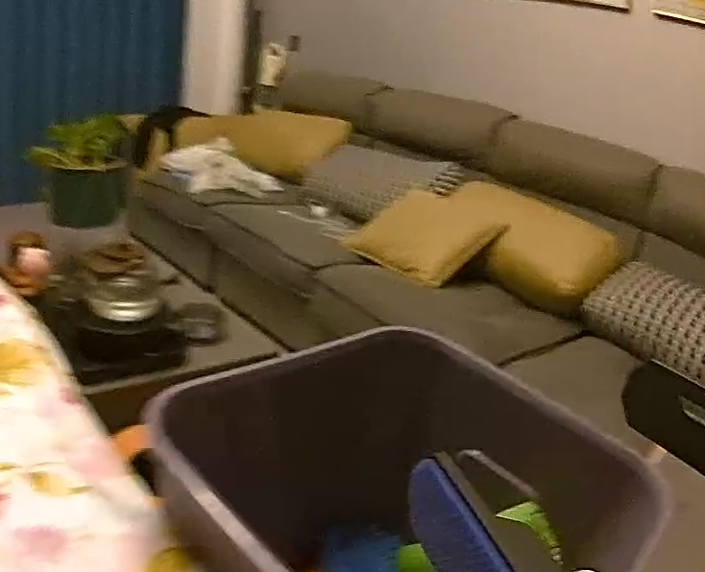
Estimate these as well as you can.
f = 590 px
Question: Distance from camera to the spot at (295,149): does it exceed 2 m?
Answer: yep

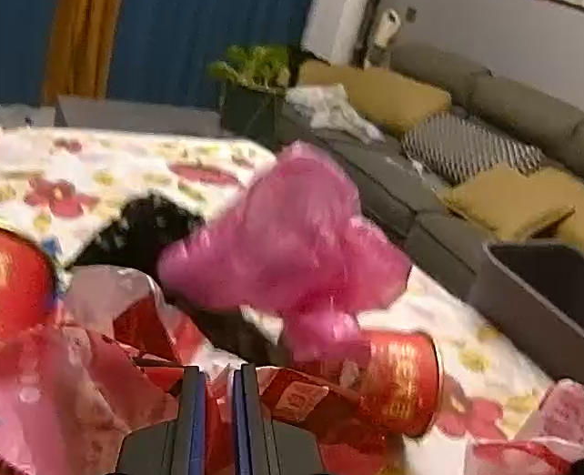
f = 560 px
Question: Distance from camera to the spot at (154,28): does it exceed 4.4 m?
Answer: nope

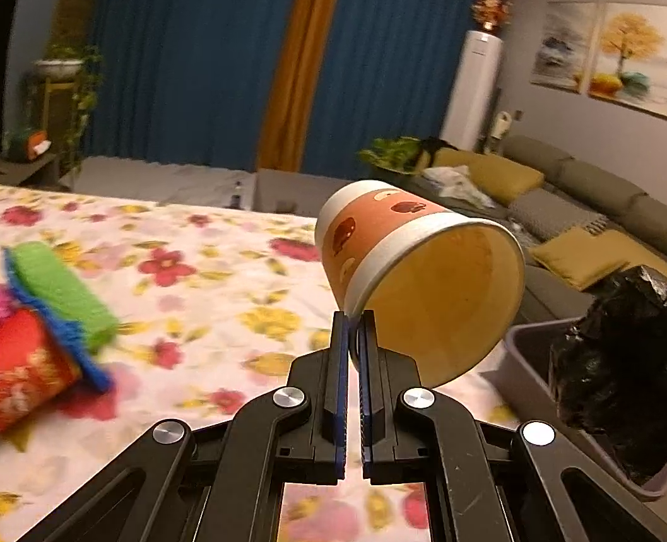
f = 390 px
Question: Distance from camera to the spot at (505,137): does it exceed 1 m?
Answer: yep

